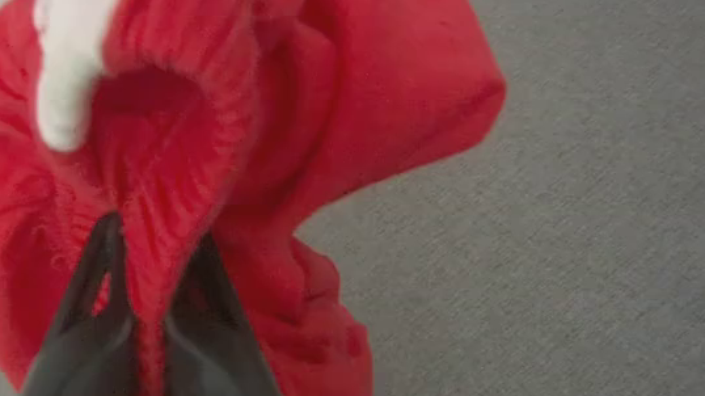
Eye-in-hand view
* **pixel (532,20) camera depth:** 518 millimeters
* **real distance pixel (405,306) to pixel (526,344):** 62 millimeters
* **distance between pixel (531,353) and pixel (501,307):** 27 millimeters
